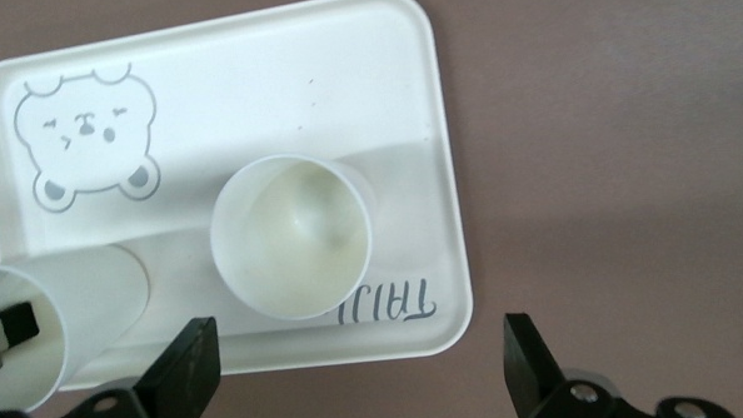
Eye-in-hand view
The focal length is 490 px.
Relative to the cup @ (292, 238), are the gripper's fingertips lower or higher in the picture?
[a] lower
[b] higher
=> [a] lower
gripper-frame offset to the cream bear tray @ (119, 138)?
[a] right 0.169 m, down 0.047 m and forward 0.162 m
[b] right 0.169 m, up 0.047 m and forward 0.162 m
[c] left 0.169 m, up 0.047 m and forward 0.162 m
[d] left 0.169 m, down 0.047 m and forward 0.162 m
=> [c] left 0.169 m, up 0.047 m and forward 0.162 m
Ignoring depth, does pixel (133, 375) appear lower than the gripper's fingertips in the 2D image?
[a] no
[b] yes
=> [b] yes
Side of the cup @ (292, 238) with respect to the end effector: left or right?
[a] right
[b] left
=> [b] left
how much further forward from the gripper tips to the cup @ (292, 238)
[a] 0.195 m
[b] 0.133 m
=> [b] 0.133 m
